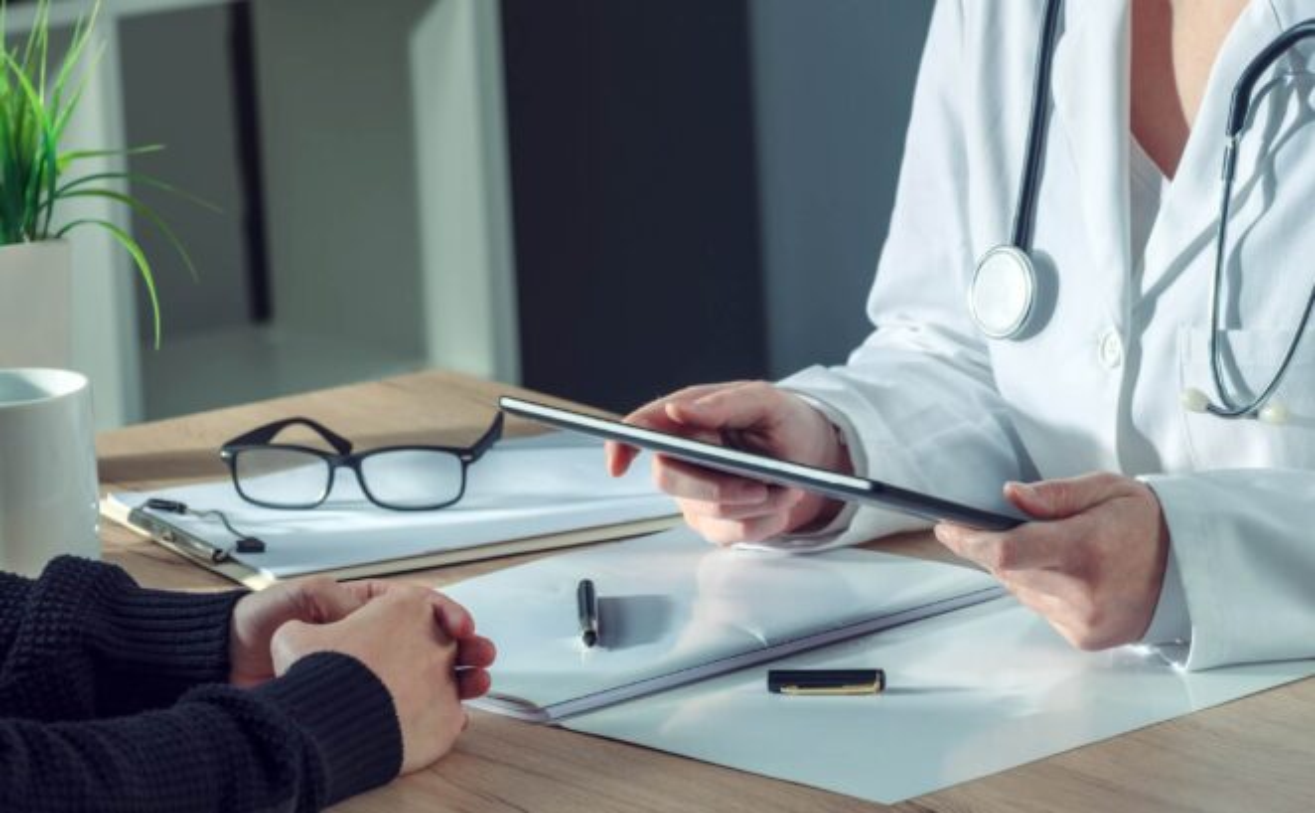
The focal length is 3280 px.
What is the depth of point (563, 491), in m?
1.746
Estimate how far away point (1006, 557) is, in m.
1.473
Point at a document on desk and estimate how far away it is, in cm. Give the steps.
Position in the image: (451, 533)
Edges: (110, 517), (666, 497)
Apparent size = √((666 - 110)² + (517 - 497)²) = 556 px
Physical size ≈ 28.9 cm
Depth = focal length × physical size / apparent size = 3280 × 28.9 / 556 = 170.5 cm
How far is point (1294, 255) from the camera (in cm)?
162.9
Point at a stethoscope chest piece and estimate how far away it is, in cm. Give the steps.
Position in the image: (1004, 293)
Edges: (998, 336), (1008, 247)
Apparent size = √((1008 - 998)² + (336 - 247)²) = 90 px
Physical size ≈ 4.8 cm
Depth = focal length × physical size / apparent size = 3280 × 4.8 / 90 = 174.9 cm
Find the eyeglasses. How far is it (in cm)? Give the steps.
Position in the image: (370, 470)
Edges: (219, 456), (479, 458)
Apparent size = √((479 - 219)² + (458 - 456)²) = 260 px
Physical size ≈ 13.8 cm
Depth = focal length × physical size / apparent size = 3280 × 13.8 / 260 = 174.1 cm
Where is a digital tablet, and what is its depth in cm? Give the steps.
Position in the image: (765, 468)
Edges: (499, 404), (1020, 523)
Apparent size = √((1020 - 499)² + (523 - 404)²) = 534 px
Physical size ≈ 24.0 cm
Depth = focal length × physical size / apparent size = 3280 × 24.0 / 534 = 147.4 cm
